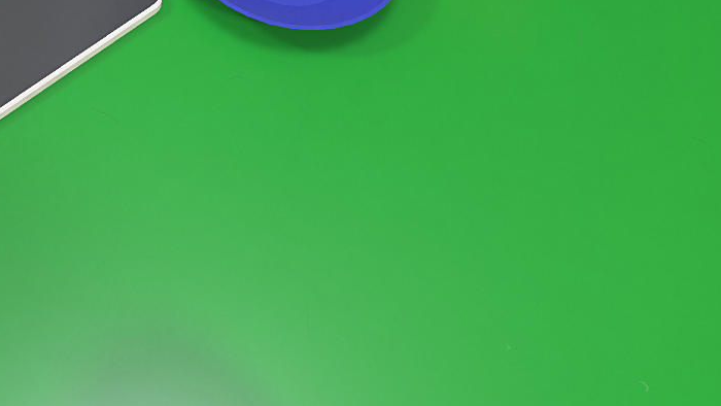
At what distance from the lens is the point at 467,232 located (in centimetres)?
55.3

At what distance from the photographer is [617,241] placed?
22.68 inches

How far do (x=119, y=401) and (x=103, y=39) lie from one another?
0.687 ft

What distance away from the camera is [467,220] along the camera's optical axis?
1.826 ft

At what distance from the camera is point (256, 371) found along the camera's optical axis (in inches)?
18.98

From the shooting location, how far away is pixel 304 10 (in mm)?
589

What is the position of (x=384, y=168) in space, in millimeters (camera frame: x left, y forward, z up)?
(-14, 559, 20)

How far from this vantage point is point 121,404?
0.46 metres

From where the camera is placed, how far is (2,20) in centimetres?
53.2

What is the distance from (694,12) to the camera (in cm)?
68.7

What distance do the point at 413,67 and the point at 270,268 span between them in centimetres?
17.0

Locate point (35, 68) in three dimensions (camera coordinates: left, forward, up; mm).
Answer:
(179, 522, 74)

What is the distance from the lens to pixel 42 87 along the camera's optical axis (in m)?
0.52

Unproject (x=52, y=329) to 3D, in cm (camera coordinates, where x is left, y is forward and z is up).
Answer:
(15.2, 46.6, -6.2)
